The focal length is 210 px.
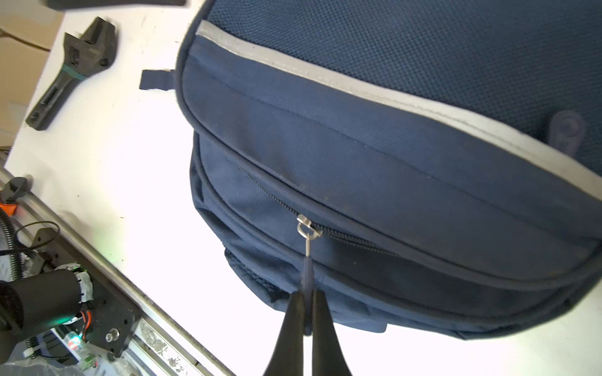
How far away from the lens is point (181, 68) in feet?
0.396

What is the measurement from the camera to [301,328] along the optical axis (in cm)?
6.9

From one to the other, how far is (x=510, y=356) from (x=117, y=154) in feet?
1.580

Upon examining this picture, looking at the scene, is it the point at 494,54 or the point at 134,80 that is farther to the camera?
the point at 134,80

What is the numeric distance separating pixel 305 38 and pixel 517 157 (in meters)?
0.097

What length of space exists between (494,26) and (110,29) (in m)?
0.418

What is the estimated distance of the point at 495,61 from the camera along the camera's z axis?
8.1 centimetres

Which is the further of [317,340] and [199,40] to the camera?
[199,40]

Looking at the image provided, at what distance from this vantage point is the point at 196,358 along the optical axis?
249 mm

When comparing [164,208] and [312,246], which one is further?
[164,208]

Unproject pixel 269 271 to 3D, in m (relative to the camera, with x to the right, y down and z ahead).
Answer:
(-0.027, 0.060, 0.153)

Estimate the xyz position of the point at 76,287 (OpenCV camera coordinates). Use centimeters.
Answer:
(-28.4, 12.0, 26.0)

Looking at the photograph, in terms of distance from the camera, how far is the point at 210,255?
250mm

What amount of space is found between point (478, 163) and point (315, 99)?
0.069m

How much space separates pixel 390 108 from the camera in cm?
8.6

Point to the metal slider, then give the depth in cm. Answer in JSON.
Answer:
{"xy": [306, 228], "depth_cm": 10.9}

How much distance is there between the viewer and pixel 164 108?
0.889ft

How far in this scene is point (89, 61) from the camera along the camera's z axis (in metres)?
0.287
